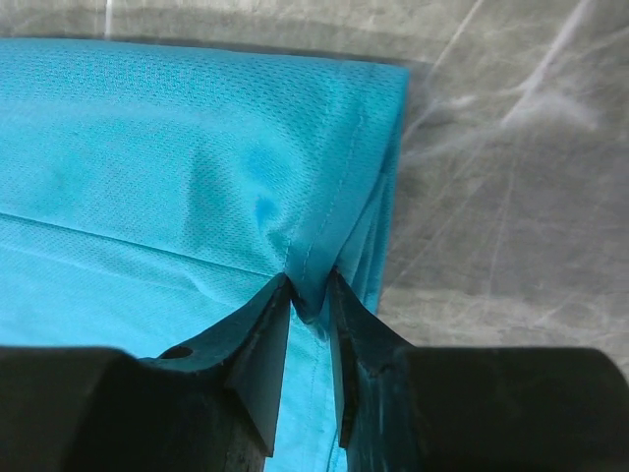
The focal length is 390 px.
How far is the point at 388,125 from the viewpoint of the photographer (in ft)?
0.374

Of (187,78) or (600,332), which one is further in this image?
(600,332)

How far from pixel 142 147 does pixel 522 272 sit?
0.145 meters

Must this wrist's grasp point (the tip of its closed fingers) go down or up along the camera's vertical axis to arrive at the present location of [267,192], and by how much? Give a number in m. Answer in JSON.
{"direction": "up", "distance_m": 0.034}

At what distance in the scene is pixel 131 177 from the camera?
153 mm

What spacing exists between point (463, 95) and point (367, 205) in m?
0.045

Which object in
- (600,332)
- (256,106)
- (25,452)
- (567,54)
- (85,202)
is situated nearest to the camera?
(25,452)

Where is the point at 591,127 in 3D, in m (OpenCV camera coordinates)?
(0.073, -0.029, 0.103)

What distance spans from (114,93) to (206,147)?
3.5 centimetres

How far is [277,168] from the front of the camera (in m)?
0.131

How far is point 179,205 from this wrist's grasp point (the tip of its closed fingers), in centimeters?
6.0

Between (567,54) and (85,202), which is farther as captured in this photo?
(85,202)

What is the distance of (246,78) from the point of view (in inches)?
4.51

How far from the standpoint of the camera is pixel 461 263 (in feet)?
0.454

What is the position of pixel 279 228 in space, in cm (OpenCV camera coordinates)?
(-1.6, -0.2, 14.7)

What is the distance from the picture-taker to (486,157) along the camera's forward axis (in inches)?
4.51

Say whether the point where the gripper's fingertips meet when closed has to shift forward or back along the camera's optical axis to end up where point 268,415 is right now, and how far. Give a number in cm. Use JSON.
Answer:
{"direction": "back", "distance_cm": 3.4}

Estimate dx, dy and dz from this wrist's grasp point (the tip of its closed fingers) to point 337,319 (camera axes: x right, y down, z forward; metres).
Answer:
(0.010, 0.005, -0.041)

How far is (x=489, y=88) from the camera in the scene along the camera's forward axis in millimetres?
104

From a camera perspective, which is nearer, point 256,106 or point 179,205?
point 256,106

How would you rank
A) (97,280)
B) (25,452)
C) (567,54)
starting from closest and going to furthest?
(25,452) < (567,54) < (97,280)

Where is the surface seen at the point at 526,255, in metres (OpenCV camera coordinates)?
(0.069, 0.007, 0.131)

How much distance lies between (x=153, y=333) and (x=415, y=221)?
0.535 feet

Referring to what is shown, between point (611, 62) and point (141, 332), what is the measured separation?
0.774 feet

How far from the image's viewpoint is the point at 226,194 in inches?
5.80

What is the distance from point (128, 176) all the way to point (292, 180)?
7.1cm

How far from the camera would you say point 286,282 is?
141mm
